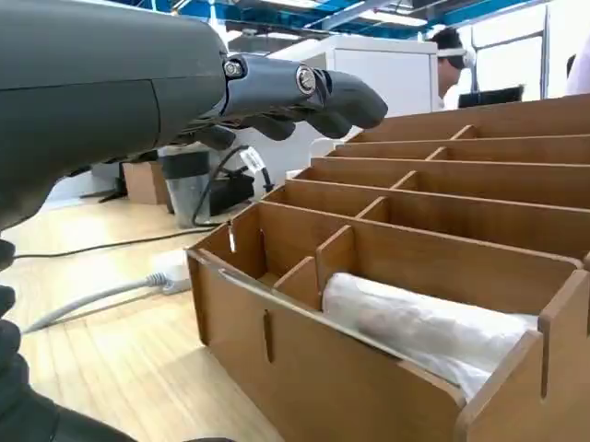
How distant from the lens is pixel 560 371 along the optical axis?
10.5 cm

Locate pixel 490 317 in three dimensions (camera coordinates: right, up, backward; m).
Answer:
(0.057, -0.028, -0.119)

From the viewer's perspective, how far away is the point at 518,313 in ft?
0.407

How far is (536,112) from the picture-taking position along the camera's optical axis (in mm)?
204

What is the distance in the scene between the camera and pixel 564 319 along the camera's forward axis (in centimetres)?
10.1

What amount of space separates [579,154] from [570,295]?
0.088 m

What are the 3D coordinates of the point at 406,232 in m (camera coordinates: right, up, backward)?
(0.042, -0.004, -0.156)

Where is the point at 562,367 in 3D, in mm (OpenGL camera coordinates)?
(69, -38, -105)

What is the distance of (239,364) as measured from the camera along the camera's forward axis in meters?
0.202

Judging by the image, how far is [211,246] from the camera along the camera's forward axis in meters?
0.245

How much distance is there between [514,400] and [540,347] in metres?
0.014

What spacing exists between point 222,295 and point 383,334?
0.276ft

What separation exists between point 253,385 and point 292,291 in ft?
0.189

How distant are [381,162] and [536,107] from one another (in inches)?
3.12

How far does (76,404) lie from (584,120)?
0.289 m

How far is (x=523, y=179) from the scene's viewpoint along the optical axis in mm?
159

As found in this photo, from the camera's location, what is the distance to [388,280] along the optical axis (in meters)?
0.169

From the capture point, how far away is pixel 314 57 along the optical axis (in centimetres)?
50.9
